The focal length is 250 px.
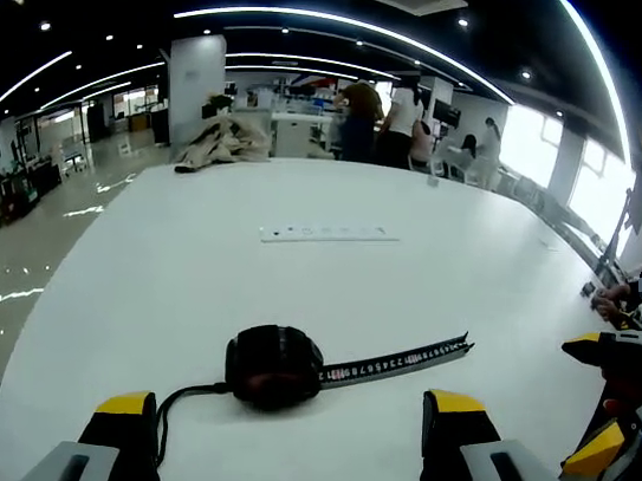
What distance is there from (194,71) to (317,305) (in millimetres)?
5768

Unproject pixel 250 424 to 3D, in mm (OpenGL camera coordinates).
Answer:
(-66, -176, -187)

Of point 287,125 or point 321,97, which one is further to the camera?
point 321,97

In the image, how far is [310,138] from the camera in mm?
3029

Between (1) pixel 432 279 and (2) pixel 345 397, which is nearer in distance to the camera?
(2) pixel 345 397

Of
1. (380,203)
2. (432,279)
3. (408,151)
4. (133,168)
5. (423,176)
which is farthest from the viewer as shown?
(133,168)

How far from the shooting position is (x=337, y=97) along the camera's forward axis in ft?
9.27

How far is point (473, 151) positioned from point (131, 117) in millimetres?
6803

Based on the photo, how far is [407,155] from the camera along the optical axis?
2.73 m

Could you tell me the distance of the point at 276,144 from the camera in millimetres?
2918

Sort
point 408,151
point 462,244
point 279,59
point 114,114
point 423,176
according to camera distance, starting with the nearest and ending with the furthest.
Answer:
point 462,244, point 423,176, point 408,151, point 114,114, point 279,59

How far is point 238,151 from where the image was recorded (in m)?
0.90

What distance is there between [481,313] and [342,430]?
32.6 centimetres

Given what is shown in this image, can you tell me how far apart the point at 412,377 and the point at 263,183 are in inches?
24.31

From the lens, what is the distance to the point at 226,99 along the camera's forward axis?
295.0cm

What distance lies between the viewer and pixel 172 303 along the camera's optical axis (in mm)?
297

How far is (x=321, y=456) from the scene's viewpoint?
0.555ft

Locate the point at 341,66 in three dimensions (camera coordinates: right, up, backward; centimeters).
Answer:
(62.1, 462.5, -547.1)

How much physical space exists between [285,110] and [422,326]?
17.738 feet

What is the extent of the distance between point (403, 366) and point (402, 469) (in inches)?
4.93

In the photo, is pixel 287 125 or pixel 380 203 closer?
pixel 380 203

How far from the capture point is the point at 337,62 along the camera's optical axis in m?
5.38

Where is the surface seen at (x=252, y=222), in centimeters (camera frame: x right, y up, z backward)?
(-14.0, 3.8, -50.2)
